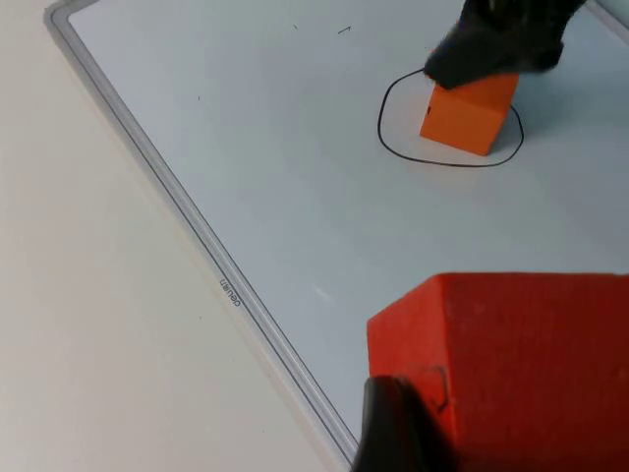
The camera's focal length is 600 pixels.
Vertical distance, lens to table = 0.376 m.
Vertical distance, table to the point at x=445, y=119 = 0.033 m.
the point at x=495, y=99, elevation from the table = 0.055 m.
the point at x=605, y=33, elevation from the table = 0.000 m.
